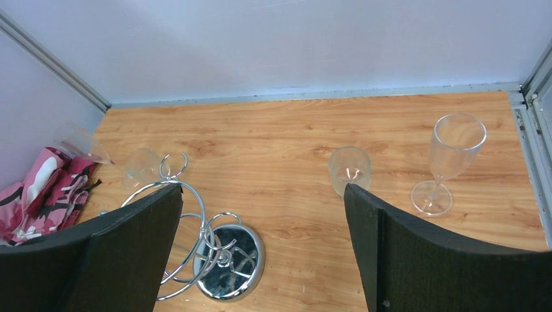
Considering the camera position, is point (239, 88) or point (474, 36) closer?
point (474, 36)

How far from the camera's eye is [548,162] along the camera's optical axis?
1.644 ft

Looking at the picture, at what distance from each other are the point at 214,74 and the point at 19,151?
57.2cm

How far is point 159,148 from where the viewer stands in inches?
30.30

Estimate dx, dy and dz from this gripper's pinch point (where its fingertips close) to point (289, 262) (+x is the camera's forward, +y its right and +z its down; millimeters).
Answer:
(364, 36, 180)

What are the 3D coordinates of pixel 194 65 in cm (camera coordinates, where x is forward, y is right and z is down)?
(73.0, -20.7, -23.3)

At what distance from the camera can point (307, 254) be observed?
20.14 inches

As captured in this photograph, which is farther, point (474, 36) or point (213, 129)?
point (213, 129)

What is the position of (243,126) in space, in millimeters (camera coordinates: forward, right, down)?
(722, -78, -72)

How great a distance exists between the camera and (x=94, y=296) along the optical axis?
77mm

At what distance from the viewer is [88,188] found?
2.486 ft

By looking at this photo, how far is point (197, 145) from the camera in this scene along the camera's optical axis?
0.735 metres

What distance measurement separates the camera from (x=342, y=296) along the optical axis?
461mm

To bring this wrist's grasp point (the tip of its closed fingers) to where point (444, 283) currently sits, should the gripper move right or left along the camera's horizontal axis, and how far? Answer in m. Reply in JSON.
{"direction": "right", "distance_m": 0.045}

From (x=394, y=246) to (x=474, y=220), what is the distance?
1.586 feet

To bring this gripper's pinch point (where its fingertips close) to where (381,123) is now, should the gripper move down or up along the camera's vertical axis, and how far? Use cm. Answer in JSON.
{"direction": "up", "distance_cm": 8.6}

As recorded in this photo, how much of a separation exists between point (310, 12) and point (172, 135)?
0.482 metres

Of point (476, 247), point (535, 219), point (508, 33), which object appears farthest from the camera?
point (508, 33)

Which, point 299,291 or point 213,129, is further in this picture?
point 213,129

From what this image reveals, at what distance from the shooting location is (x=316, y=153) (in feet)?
2.026

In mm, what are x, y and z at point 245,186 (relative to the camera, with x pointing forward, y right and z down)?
(628, -63, 71)

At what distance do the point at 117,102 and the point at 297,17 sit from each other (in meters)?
0.714

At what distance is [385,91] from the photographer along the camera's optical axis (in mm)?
657

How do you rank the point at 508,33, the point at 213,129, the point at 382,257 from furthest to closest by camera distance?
the point at 213,129, the point at 508,33, the point at 382,257

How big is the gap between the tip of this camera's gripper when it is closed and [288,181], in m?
0.456

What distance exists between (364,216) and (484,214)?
0.472 meters

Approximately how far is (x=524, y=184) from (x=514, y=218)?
0.066m
